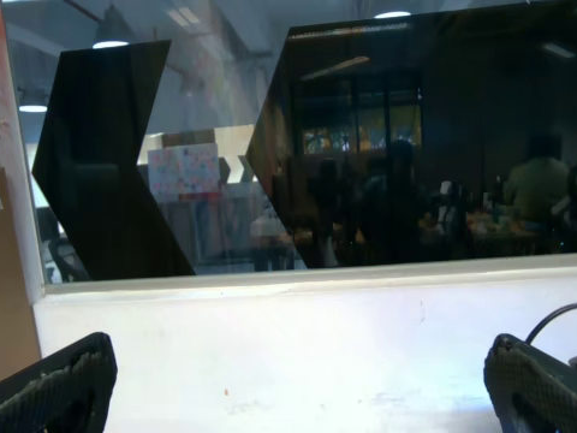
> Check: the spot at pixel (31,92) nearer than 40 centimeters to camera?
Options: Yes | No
No
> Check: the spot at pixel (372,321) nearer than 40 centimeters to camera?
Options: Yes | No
No
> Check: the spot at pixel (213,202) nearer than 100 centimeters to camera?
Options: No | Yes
Yes
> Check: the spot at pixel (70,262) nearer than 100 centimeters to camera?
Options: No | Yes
Yes
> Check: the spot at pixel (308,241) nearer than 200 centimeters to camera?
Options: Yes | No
Yes
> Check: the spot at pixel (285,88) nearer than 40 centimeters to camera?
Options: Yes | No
No
